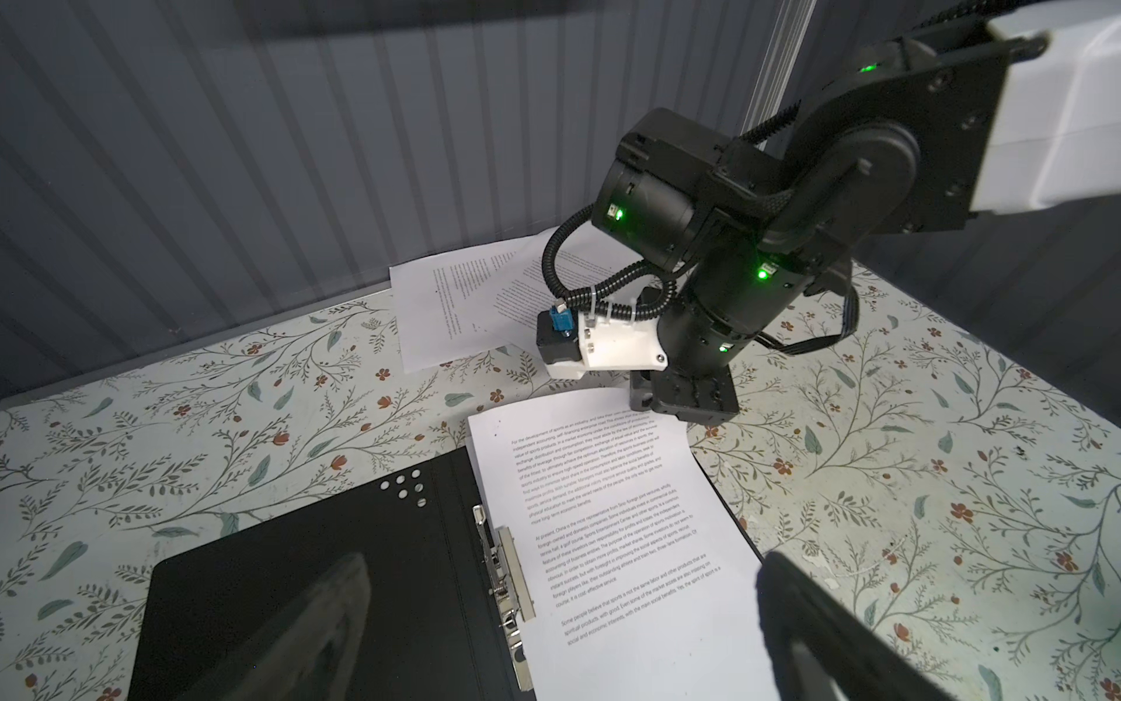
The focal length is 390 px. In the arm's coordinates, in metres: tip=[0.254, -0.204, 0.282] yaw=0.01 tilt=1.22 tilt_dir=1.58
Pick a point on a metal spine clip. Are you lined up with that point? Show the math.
Metal spine clip: at (500, 553)
Spot straight below the gripper: (557, 694)
Gap right in the picture ~ -0.049 m
Gap up in the picture ~ 0.087 m
Picture right, in the arm's axes = (cos(yaw), sin(yaw)) = (cos(0.01), sin(0.01)) = (1.000, 0.010)
Picture up, in the arm's axes = (-sin(yaw), cos(yaw)) = (-0.010, 1.000)
Move = gap right * picture right + gap up * picture up = -0.049 * (1.000, 0.010) + 0.087 * (-0.010, 1.000) = (-0.050, 0.087) m
New position = tip + move = (0.254, -0.204) + (-0.050, 0.087) = (0.204, -0.117) m
Length of the move = sqrt((-0.050)**2 + 0.087**2) = 0.100 m
Lined up (within 0.02 m)? 0.100 >= 0.02, so no
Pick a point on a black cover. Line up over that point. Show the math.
Black cover: at (434, 646)
Spot straight below the gripper: (557, 694)
Gap right in the picture ~ -0.096 m
Gap up in the picture ~ 0.028 m
Picture right, in the arm's axes = (cos(yaw), sin(yaw)) = (cos(0.01), sin(0.01)) = (1.000, 0.010)
Picture up, in the arm's axes = (-sin(yaw), cos(yaw)) = (-0.010, 1.000)
Move = gap right * picture right + gap up * picture up = -0.096 * (1.000, 0.010) + 0.028 * (-0.010, 1.000) = (-0.096, 0.027) m
New position = tip + move = (0.254, -0.204) + (-0.096, 0.027) = (0.158, -0.177) m
Length of the move = sqrt((-0.096)**2 + 0.027**2) = 0.100 m
Lined up to begin with (within 0.02 m)? 0.100 >= 0.02, so no
